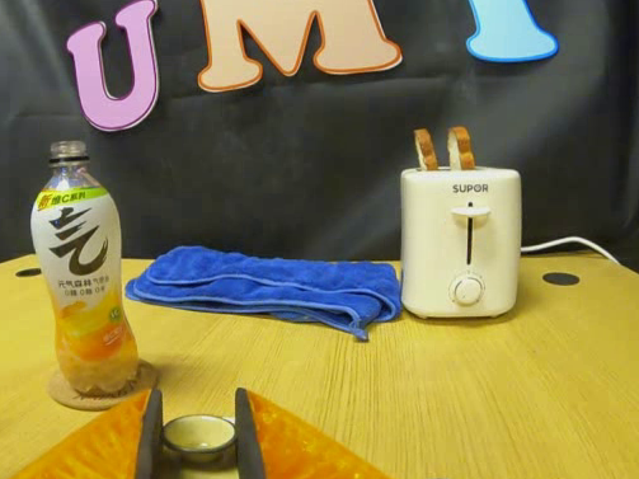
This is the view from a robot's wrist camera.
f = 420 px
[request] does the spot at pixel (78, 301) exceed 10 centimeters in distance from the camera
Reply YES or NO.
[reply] YES
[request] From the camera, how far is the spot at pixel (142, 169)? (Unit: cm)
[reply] 73.9 centimeters
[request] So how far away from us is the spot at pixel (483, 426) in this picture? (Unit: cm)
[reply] 23.5 centimeters
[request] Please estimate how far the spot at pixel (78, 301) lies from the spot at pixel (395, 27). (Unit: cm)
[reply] 67.8 centimeters
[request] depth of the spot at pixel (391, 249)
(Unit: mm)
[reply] 716 millimeters
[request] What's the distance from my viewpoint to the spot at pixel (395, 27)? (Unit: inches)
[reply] 24.5 inches
